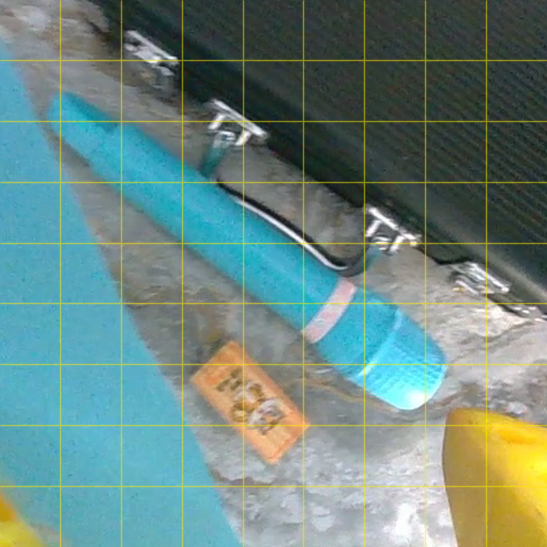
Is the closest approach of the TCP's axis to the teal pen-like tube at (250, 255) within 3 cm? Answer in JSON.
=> {"estimate": false}
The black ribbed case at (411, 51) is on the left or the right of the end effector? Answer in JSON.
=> {"estimate": "right"}
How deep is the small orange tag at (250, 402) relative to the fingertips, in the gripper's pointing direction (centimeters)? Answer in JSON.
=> {"estimate_cm": 14.9}
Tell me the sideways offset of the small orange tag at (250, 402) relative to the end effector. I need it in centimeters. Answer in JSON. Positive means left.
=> {"left_cm": 2.4}
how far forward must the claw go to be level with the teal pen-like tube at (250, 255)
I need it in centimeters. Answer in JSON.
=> {"estimate_cm": 17.2}
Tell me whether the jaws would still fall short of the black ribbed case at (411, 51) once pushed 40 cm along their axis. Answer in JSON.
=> {"estimate": false}
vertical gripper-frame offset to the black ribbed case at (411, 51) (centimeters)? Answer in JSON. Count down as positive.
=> {"down_cm": -3.2}
